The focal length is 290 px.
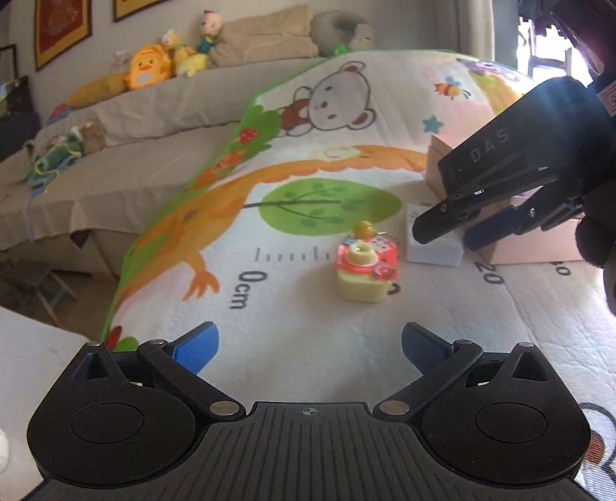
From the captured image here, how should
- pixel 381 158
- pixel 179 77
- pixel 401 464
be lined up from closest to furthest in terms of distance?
pixel 401 464 < pixel 381 158 < pixel 179 77

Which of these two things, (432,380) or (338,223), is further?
(338,223)

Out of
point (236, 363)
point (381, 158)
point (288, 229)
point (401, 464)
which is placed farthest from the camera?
point (381, 158)

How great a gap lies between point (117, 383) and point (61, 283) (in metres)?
1.203

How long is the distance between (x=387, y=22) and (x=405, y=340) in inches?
59.06

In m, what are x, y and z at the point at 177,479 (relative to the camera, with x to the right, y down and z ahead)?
(-0.024, 0.041, 0.036)

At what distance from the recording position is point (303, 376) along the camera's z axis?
6.00 inches

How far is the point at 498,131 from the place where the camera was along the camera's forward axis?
0.262ft

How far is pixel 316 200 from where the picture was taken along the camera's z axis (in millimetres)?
332

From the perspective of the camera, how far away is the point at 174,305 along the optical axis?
20.7cm

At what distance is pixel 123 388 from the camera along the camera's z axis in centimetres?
5.9

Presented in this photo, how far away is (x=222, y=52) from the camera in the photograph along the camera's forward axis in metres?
1.002

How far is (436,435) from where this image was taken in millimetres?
48

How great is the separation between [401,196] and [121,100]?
1.511m

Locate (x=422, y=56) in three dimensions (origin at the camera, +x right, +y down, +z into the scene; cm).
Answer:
(29.1, -51.0, 57.0)

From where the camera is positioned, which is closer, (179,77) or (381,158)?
(381,158)

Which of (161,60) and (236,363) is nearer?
(236,363)

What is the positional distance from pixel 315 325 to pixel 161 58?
63.10 inches

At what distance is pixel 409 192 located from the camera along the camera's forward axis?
1.128 feet

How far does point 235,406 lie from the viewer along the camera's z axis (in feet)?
0.205

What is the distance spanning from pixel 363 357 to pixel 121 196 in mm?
847

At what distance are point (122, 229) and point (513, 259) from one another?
97.2 centimetres

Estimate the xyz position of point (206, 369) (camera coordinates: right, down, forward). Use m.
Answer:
(-0.062, 0.069, 0.157)
